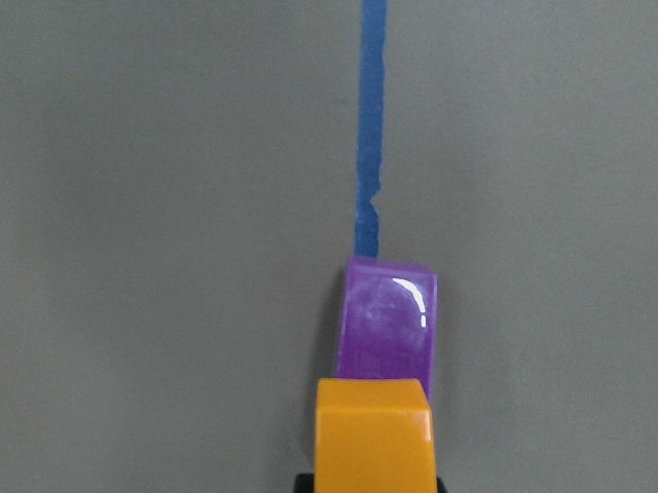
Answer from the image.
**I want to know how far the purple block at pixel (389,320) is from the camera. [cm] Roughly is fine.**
17

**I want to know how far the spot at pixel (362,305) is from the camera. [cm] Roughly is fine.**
17

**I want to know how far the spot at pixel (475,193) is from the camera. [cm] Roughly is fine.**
19

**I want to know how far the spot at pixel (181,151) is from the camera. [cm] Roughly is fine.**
19

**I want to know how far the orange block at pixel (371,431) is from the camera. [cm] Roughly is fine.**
13

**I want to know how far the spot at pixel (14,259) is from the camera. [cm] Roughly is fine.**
19

